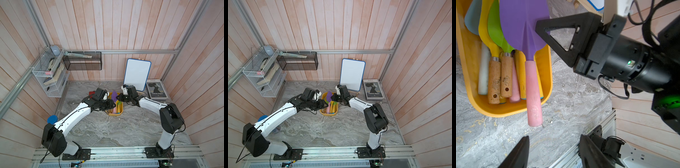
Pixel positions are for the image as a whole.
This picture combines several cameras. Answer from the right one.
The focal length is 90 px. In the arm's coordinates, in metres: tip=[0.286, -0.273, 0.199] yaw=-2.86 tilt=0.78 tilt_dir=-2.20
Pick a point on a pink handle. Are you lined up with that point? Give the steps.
Pink handle: pixel (533, 93)
Spot straight below the gripper: (527, 119)
Error right in the image ~ 0.007 m
Error up in the image ~ 0.039 m
Image right, in the arm's axes = (cos(yaw), sin(yaw)) = (cos(-2.86), sin(-2.86)) = (-0.961, -0.278)
Image up, in the arm's axes = (-sin(yaw), cos(yaw)) = (0.278, -0.961)
Move = error right * image right + error up * image up = 0.007 * (-0.961, -0.278) + 0.039 * (0.278, -0.961) = (0.004, -0.039) m
Goal = tip + move = (0.286, -0.273) + (0.004, -0.039) = (0.290, -0.312) m
Length of the move = sqrt(0.004**2 + (-0.039)**2) = 0.039 m
Lined up (within 0.02 m)? 0.039 >= 0.02, so no
